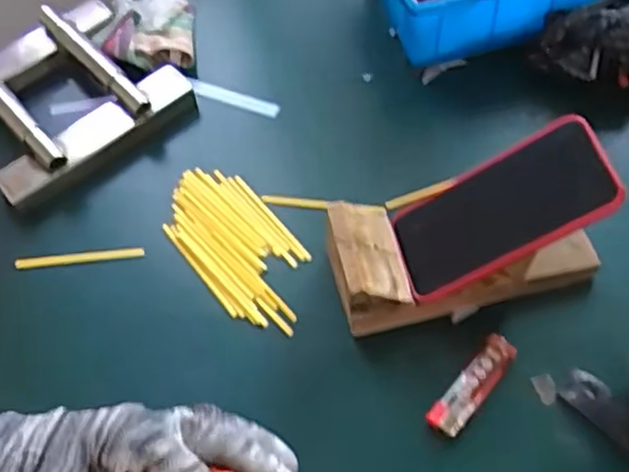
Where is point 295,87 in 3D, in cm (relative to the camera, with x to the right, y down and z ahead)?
(-2.2, -17.5, 82.0)

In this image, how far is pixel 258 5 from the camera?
2.589ft

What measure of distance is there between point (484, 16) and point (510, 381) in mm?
336

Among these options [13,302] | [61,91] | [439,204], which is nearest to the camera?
[439,204]

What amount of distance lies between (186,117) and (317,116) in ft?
0.683

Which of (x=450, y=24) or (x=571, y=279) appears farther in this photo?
(x=450, y=24)

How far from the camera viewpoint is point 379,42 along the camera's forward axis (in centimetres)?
78.7

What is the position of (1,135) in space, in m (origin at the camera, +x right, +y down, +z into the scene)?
(-0.302, -0.097, 0.668)

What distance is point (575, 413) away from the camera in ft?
1.634

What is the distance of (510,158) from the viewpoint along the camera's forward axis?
1.688 ft

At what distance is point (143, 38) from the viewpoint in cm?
66.5

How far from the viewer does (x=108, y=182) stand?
2.080ft

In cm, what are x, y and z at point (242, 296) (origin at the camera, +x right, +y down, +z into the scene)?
(-5.8, 4.9, 55.7)

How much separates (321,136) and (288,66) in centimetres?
9.2

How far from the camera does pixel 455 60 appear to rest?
681mm

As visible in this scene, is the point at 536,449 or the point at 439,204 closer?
the point at 536,449

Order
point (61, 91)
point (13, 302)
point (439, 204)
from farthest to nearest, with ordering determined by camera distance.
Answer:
point (61, 91)
point (13, 302)
point (439, 204)

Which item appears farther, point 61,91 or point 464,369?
point 61,91

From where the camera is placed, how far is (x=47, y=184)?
60.3cm

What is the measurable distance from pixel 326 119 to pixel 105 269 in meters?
0.328

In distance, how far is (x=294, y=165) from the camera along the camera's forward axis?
2.789 feet

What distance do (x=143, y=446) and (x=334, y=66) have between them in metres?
0.580
